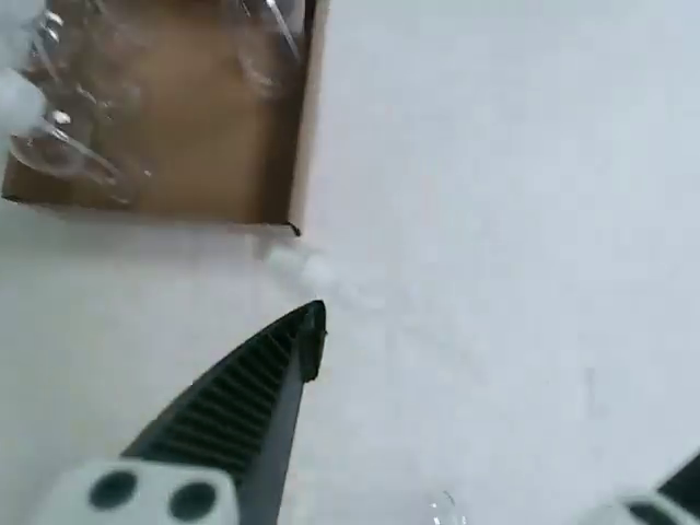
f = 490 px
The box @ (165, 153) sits 317 mm from the camera.
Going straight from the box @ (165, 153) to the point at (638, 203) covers 310 mm.
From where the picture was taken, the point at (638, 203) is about 328 mm away.
